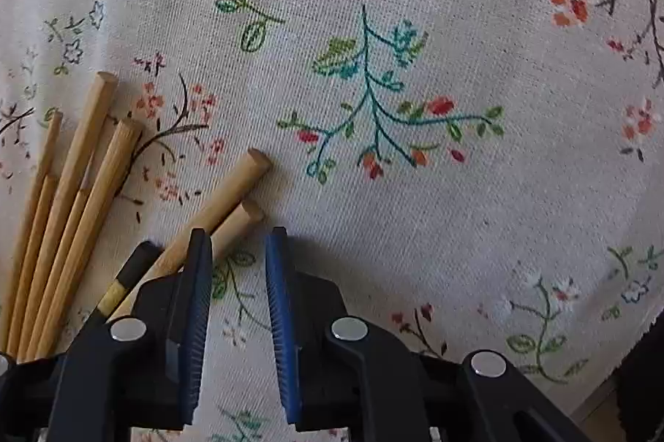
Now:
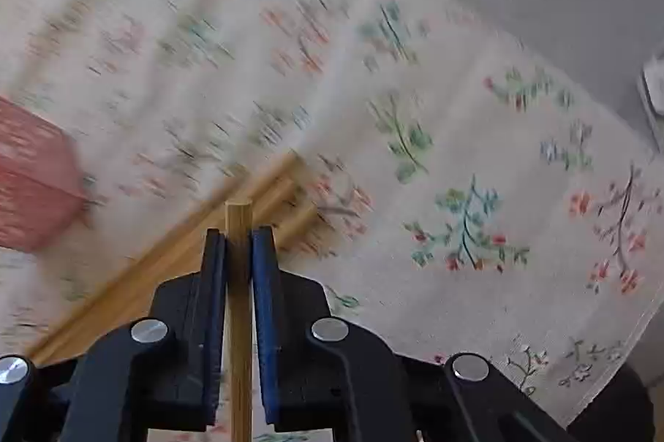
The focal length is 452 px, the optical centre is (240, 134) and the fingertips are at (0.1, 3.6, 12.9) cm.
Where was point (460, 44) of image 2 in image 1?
out of view
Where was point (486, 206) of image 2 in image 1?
[401, 53]
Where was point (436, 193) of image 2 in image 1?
[309, 55]
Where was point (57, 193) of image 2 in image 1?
out of view
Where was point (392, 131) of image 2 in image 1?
out of view
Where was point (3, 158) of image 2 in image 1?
out of view
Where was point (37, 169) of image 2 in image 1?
out of view
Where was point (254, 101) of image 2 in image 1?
[43, 20]
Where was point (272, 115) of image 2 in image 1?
[67, 28]
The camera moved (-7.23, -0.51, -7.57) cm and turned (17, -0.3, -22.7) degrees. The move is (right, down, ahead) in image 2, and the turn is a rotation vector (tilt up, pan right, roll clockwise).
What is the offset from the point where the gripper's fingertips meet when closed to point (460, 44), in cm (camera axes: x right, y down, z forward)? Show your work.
Match in image 1: out of view, so can't triangulate
Depth: about 21.3 cm
Right of the camera: about 11.5 cm
Down from the camera: about -4.7 cm
Offset = (right, down, depth) - fingertips = (11.5, -4.7, 21.3) - (0.1, 3.6, 12.9) = (11.4, -8.3, 8.4) cm
Between the fingers? no
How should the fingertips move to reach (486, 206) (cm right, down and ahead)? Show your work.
Match in image 1: (401, 53)
Lens distortion: too large to triangulate
Depth: about 18.0 cm
Right of the camera: about 11.1 cm
Down from the camera: about 3.2 cm
Offset = (right, down, depth) - fingertips = (11.1, 3.2, 18.0) - (0.1, 3.6, 12.9) = (11.0, -0.4, 5.1) cm
Between the fingers? no
